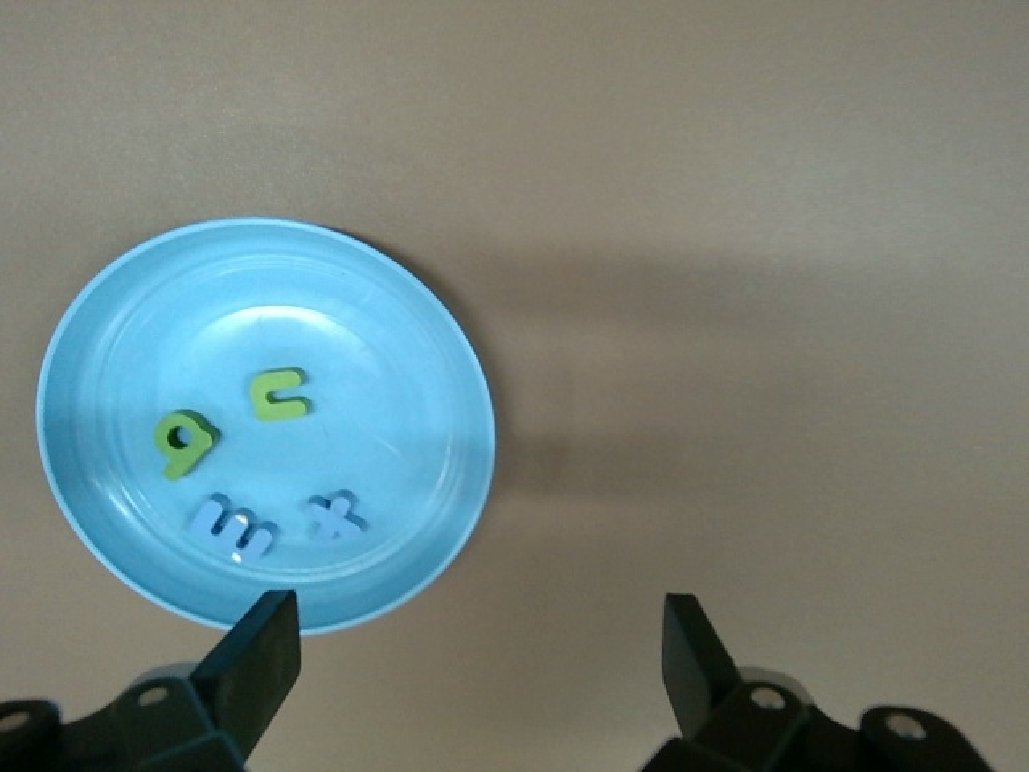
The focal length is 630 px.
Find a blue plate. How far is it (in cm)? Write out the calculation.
Location: (412, 346)
Opposite edges: (35, 408), (494, 441)
Span in pixels = sqrt((494 - 35)^2 + (441 - 408)^2) = 460 px
Actual span ≈ 19.7 cm
Distance from the camera = focal length * actual span / span in pixels = 630 * 19.7 / 460 = 27.0 cm
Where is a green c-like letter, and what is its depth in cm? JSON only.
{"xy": [262, 396], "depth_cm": 28.9}
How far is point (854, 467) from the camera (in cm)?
34.8
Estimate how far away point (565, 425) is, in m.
0.321
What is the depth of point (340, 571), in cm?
31.9
